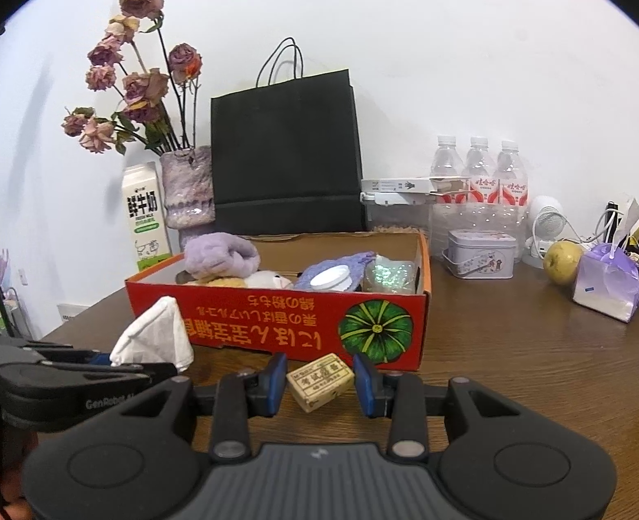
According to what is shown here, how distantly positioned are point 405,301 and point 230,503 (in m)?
0.19

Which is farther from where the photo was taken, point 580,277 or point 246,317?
point 580,277

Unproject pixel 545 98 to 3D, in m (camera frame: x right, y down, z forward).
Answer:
(0.443, -0.335, 0.414)

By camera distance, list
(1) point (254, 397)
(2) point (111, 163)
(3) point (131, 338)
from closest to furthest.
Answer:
(1) point (254, 397)
(3) point (131, 338)
(2) point (111, 163)

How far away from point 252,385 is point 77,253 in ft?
3.50

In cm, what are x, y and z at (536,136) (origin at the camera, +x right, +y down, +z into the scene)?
(41.7, -25.2, 44.5)

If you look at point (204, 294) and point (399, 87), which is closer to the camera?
point (204, 294)

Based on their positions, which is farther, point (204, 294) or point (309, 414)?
point (204, 294)

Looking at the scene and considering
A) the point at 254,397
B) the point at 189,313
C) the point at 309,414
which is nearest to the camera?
the point at 254,397

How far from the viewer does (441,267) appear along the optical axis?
478 mm

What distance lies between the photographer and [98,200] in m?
0.71

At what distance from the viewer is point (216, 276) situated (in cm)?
31.7

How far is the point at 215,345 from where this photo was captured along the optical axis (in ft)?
0.94

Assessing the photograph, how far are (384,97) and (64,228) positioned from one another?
1.06 metres

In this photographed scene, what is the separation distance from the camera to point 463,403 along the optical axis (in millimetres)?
69

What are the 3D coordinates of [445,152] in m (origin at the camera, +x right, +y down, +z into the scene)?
(0.218, -0.193, 0.479)

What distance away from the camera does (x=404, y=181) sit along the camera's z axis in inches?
16.51

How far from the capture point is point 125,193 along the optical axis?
0.48 m

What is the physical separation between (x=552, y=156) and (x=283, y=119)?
513 millimetres

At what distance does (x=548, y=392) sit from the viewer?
174mm

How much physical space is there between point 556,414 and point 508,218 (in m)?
0.40

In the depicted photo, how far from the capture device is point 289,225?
1.599 feet

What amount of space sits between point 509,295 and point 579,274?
111mm
